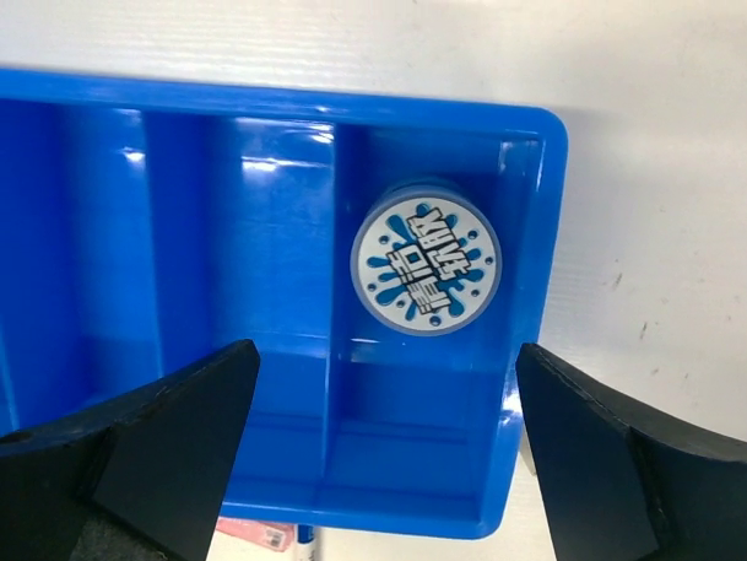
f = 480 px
Lateral shift needed to align the end effector with the blue tray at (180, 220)? Report lengths in cm. Answer in JSON. Count right as positive. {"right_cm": -10.6}
